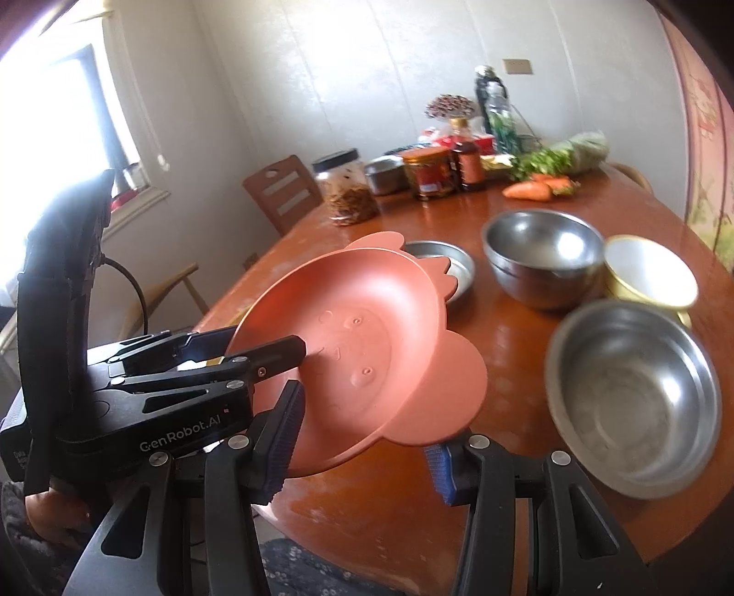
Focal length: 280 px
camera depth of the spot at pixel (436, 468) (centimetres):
8
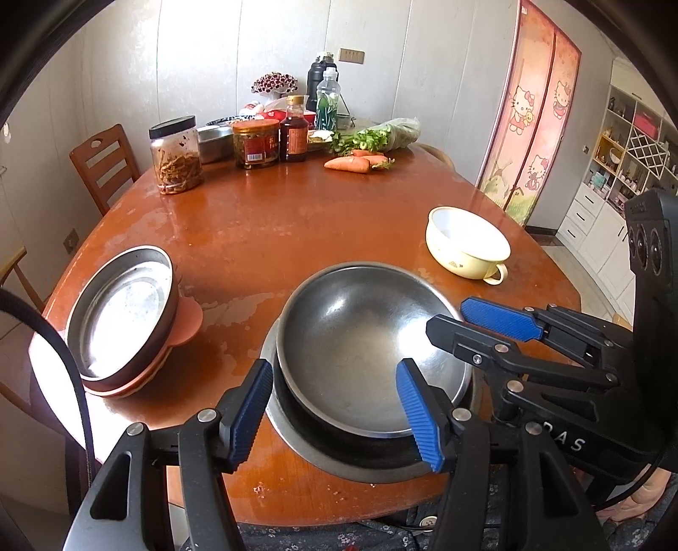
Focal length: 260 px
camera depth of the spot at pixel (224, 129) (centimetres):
53
